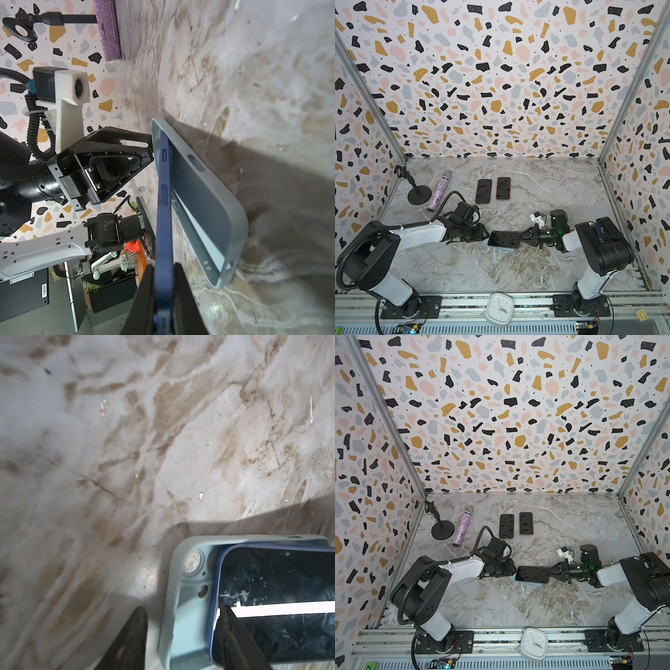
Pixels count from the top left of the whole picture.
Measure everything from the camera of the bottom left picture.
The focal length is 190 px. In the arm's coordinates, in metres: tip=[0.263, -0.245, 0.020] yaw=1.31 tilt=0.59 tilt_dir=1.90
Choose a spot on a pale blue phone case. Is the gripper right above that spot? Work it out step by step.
Pale blue phone case: at (180, 624)
Spot straight below the gripper: (175, 612)
Offset right in the picture ≈ 0.002 m
Offset up in the picture ≈ -0.008 m
Picture right, in the arm's axes = (cos(yaw), sin(yaw)) = (cos(1.31), sin(1.31)) = (0.258, 0.966)
Picture up, in the arm's axes = (-sin(yaw), cos(yaw)) = (-0.966, 0.258)
Move = offset right × picture right + offset up × picture up = 0.002 × (0.258, 0.966) + (-0.008) × (-0.966, 0.258) = (0.008, 0.000) m
Goal = tip + move = (0.263, -0.245) + (0.008, 0.000) = (0.271, -0.245) m
Length of the move = √(0.008² + 0.000²) = 0.008 m
Lined up (within 0.02 m)? 0.008 < 0.02, so yes
